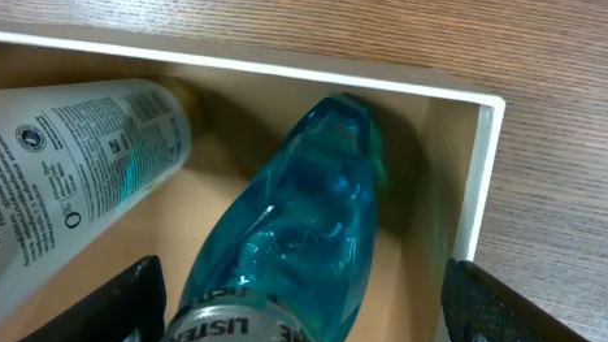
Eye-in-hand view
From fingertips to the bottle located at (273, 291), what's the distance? 0.4 inches.
